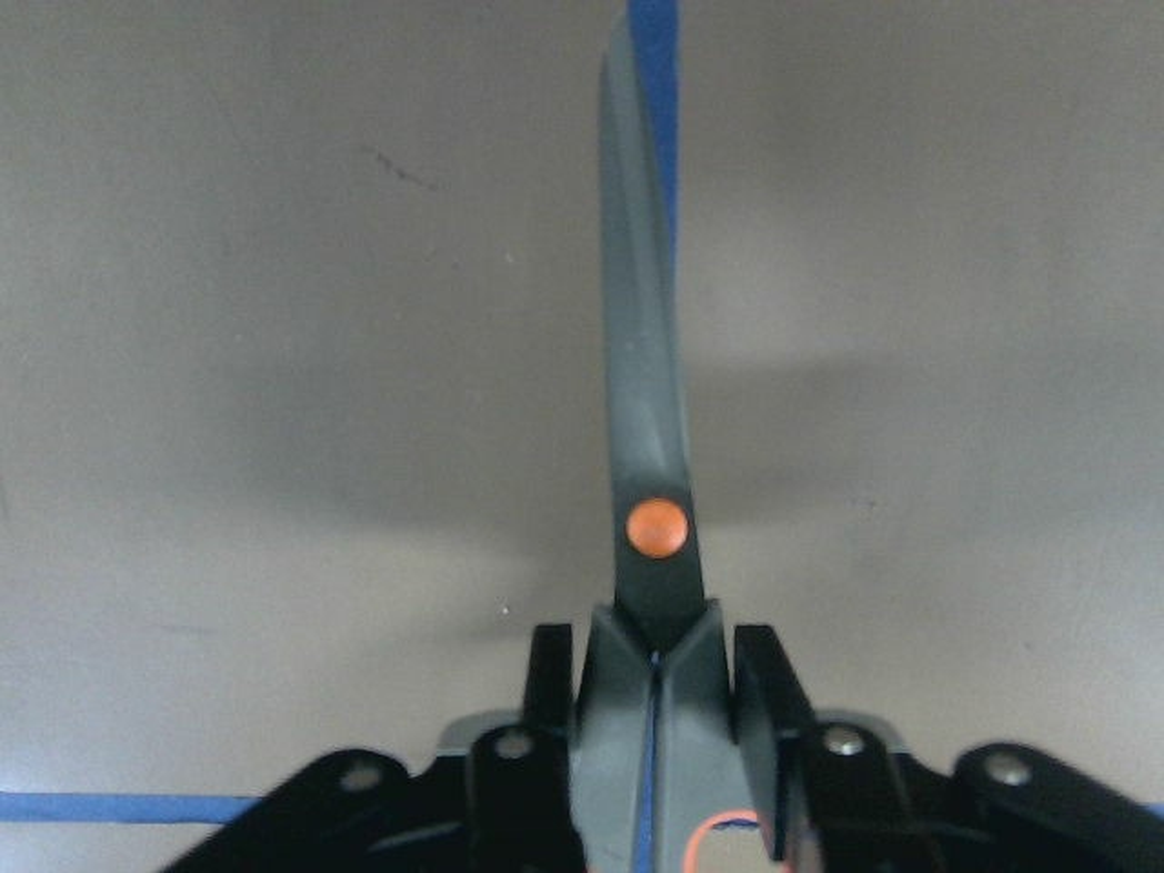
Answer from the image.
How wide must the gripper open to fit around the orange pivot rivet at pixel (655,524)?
0.010 m
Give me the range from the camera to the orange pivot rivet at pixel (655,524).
0.141 m
